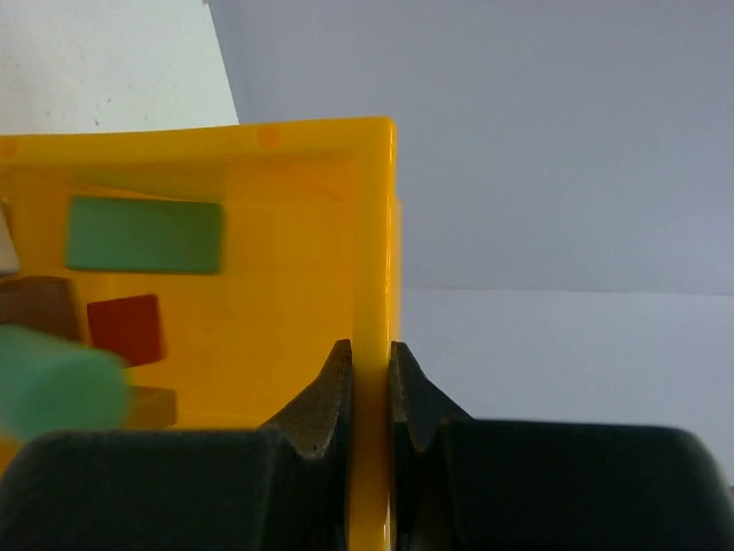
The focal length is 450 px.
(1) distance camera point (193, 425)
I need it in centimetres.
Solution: Depth: 19.2 centimetres.
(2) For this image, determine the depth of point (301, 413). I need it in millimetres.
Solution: The depth is 83 millimetres.
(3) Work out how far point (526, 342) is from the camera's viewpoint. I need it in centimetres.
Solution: Close to 65.4 centimetres.
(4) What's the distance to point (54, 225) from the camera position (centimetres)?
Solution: Maybe 17.1 centimetres.
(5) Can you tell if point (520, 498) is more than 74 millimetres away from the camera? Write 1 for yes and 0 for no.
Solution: 0
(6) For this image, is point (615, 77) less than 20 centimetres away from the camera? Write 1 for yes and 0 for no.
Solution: 0
